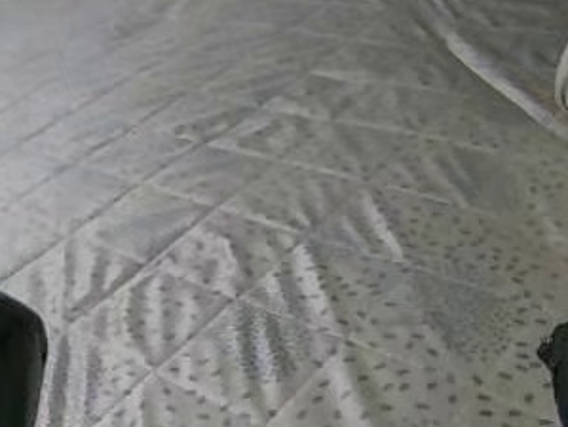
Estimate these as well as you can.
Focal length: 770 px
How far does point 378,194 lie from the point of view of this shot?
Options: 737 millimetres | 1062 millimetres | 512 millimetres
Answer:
737 millimetres
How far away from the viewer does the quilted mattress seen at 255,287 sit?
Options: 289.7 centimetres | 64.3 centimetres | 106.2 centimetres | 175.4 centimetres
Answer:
64.3 centimetres
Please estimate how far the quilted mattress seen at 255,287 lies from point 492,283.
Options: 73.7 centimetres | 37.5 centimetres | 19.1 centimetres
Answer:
19.1 centimetres
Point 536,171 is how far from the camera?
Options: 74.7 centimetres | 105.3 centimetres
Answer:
74.7 centimetres
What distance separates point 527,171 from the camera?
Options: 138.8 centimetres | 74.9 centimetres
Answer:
74.9 centimetres
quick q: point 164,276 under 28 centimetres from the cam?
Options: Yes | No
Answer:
No
